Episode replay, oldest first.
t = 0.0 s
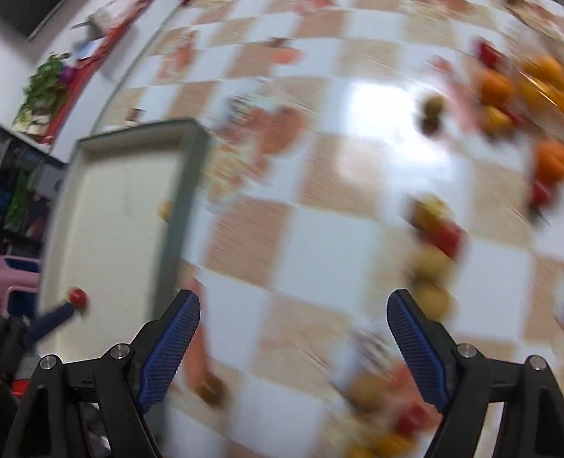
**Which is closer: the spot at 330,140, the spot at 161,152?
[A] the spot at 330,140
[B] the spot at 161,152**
[A]

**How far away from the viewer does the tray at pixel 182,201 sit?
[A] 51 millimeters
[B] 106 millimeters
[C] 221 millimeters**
[C]

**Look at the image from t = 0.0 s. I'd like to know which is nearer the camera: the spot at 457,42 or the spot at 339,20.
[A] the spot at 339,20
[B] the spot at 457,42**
[B]

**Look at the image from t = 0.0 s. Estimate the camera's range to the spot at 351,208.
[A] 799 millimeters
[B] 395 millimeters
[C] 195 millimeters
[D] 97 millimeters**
[C]

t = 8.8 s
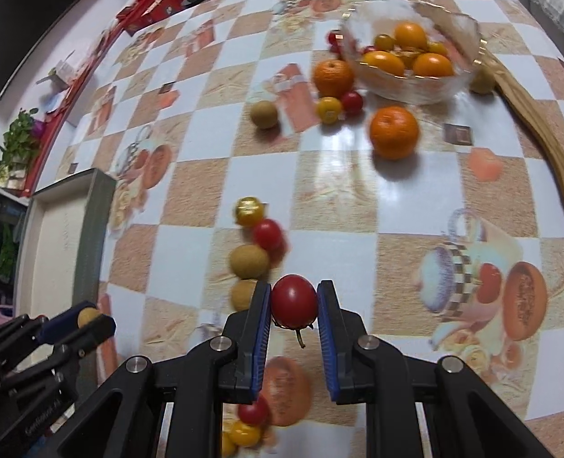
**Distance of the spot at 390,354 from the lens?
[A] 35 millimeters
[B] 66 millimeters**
[B]

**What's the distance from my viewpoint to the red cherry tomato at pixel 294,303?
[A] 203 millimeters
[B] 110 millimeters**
[B]

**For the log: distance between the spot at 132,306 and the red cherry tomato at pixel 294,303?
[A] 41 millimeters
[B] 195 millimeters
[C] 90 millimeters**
[B]

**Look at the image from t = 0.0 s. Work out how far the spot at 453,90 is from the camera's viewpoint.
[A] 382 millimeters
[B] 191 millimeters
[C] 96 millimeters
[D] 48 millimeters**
[B]

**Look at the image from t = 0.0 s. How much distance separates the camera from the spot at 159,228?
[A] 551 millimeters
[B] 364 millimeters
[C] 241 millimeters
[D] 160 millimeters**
[C]

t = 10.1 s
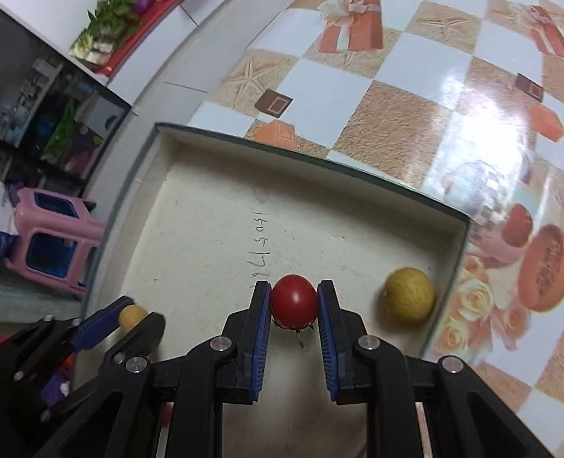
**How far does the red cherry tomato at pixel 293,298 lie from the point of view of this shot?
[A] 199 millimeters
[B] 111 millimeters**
[B]

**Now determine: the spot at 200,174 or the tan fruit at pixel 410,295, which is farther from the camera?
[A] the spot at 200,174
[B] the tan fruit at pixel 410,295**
[A]

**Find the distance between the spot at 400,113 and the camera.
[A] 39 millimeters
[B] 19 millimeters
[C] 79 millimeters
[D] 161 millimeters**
[D]

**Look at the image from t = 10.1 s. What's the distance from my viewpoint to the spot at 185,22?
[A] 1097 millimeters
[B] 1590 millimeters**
[A]

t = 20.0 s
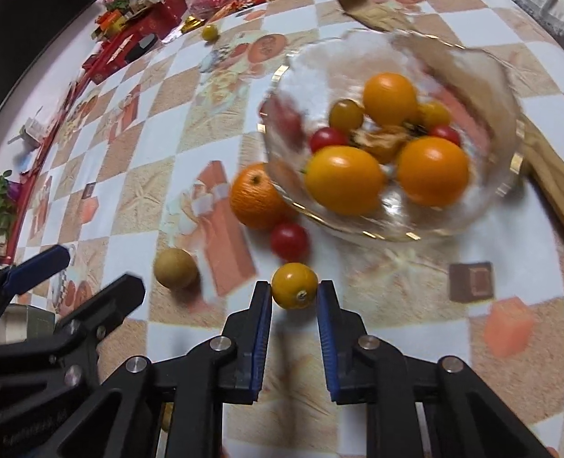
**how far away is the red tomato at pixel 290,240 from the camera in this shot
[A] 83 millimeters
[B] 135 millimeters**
[B]

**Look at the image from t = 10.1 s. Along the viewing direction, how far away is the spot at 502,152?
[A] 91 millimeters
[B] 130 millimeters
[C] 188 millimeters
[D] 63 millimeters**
[B]

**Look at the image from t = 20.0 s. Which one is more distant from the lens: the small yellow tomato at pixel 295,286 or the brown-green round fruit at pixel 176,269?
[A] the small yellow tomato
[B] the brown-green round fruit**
[B]

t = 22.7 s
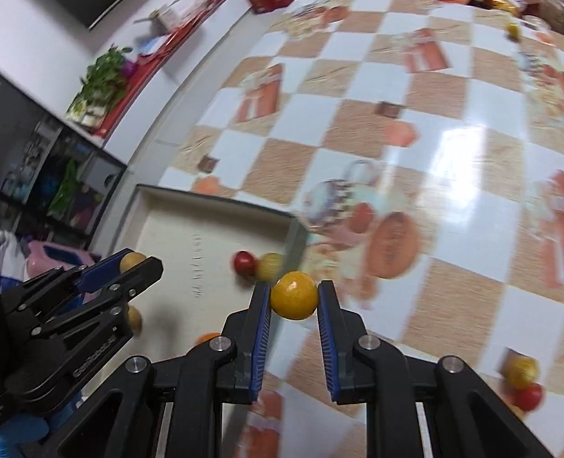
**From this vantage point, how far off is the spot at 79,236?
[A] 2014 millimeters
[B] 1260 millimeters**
[B]

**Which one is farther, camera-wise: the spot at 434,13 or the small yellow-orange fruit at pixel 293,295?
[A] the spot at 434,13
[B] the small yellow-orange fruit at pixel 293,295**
[A]

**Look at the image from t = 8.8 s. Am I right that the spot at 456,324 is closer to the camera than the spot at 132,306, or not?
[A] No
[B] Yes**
[B]

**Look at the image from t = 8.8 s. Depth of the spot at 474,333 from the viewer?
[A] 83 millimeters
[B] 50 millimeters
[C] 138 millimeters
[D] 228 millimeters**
[C]

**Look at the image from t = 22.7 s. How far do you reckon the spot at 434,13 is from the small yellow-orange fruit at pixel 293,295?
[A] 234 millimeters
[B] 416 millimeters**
[B]

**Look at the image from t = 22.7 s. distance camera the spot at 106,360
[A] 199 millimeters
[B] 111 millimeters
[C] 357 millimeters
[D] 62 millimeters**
[B]

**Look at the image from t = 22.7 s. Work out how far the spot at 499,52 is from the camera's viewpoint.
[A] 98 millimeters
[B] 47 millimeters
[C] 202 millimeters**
[C]

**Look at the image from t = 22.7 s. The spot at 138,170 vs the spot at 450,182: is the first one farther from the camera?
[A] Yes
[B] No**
[A]

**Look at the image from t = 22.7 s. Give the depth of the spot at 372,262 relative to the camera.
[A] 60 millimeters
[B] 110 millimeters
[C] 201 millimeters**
[C]

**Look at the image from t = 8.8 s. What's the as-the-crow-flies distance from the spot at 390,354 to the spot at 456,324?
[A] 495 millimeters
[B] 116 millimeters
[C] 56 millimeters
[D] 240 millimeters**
[B]

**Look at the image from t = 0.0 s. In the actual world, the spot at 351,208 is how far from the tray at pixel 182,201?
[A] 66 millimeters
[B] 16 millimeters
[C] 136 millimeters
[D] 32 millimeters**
[C]

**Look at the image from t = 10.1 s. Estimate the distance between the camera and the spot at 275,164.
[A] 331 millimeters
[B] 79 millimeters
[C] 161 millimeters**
[C]

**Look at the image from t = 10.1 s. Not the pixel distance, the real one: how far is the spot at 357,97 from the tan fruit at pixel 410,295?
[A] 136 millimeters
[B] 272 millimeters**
[A]

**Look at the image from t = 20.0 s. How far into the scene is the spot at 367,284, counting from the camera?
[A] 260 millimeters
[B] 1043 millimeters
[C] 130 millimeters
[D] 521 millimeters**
[C]

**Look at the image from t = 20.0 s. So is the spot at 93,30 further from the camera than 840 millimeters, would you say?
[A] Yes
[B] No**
[A]

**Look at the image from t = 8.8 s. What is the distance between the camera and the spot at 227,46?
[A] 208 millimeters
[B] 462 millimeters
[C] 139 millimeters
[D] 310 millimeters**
[D]

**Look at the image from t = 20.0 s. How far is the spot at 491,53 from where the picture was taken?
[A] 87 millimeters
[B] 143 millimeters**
[B]

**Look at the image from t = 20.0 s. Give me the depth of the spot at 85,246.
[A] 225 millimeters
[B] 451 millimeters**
[A]

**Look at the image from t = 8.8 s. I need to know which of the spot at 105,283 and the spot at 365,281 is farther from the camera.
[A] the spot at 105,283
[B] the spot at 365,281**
[A]

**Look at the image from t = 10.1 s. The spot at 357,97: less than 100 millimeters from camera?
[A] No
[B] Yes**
[A]

